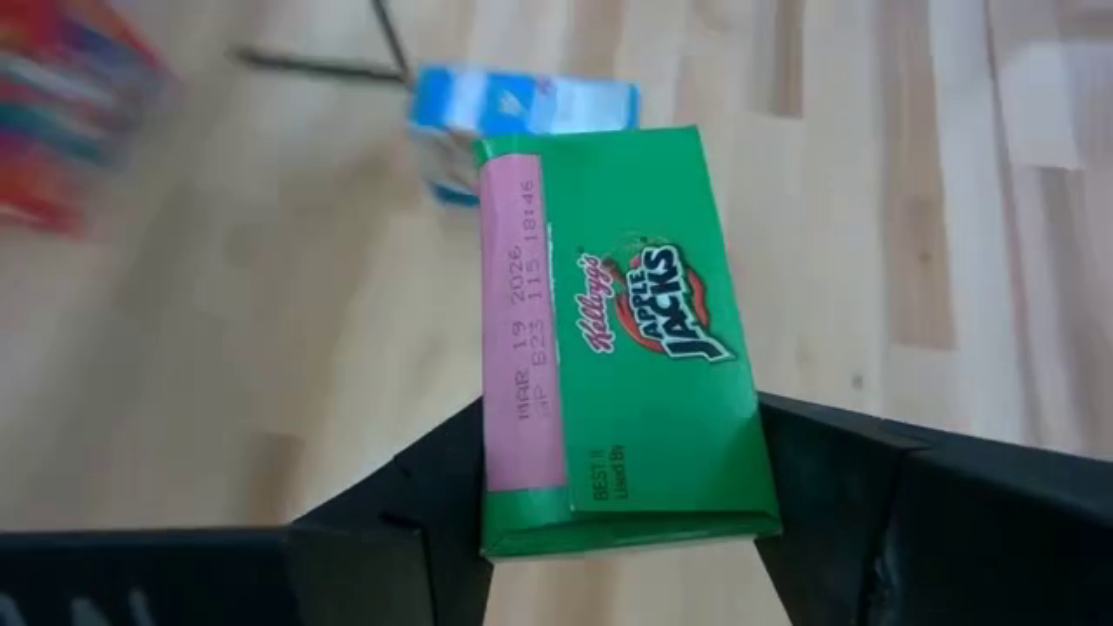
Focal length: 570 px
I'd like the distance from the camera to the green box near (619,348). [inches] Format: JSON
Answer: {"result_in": 3.5}
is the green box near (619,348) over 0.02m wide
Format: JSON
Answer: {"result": true}
